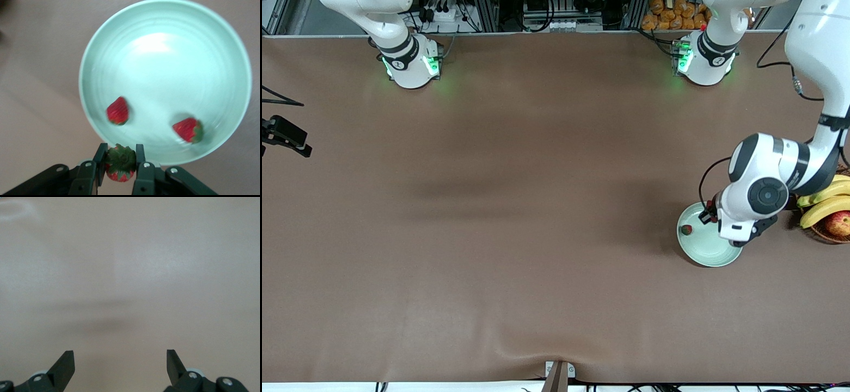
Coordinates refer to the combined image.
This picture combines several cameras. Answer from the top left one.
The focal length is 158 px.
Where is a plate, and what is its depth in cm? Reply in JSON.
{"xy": [227, 53], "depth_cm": 16.5}
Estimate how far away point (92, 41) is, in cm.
18.9
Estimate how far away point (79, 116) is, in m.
0.26
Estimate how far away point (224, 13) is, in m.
0.17
